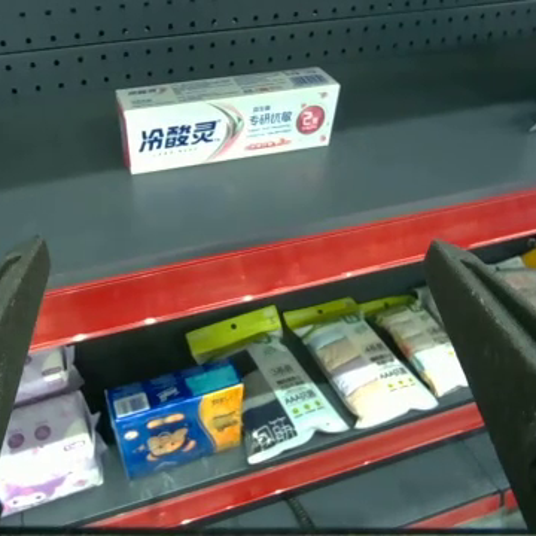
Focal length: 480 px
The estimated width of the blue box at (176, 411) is 15.7 cm.
